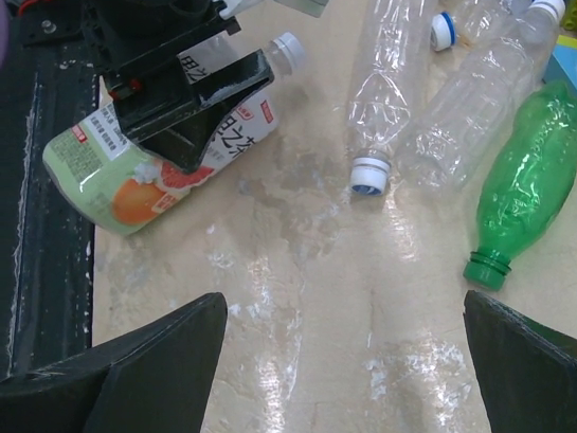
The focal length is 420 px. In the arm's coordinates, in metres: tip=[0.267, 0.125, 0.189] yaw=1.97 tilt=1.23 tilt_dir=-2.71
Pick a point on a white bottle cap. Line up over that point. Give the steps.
White bottle cap: at (288, 42)
Spot straight below the gripper: (364, 357)
Error right in the image: about -0.057 m
Error up in the image: about 0.245 m
Image right, in the arm's axes = (cos(yaw), sin(yaw)) = (cos(1.97), sin(1.97)) = (-0.389, 0.921)
Image up, in the arm's axes = (-sin(yaw), cos(yaw)) = (-0.921, -0.389)
Move = error right * image right + error up * image up = -0.057 * (-0.389, 0.921) + 0.245 * (-0.921, -0.389) = (-0.203, -0.148) m
Goal = tip + move = (0.267, 0.125) + (-0.203, -0.148) = (0.064, -0.023) m
Length of the move = sqrt((-0.203)^2 + (-0.148)^2) = 0.251 m
Lined up already (within 0.02 m)? 0.251 >= 0.02, so no
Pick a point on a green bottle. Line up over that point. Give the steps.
Green bottle: at (530, 180)
Spot straight below the gripper: (364, 357)
Error right in the image: about 0.121 m
Error up in the image: about 0.115 m
Image right, in the arm's axes = (cos(yaw), sin(yaw)) = (cos(1.97), sin(1.97)) = (-0.389, 0.921)
Image up, in the arm's axes = (-sin(yaw), cos(yaw)) = (-0.921, -0.389)
Move = error right * image right + error up * image up = 0.121 * (-0.389, 0.921) + 0.115 * (-0.921, -0.389) = (-0.153, 0.067) m
Goal = tip + move = (0.267, 0.125) + (-0.153, 0.067) = (0.114, 0.192) m
Length of the move = sqrt((-0.153)^2 + 0.067^2) = 0.167 m
Lined up already (within 0.02 m)? 0.167 >= 0.02, so no
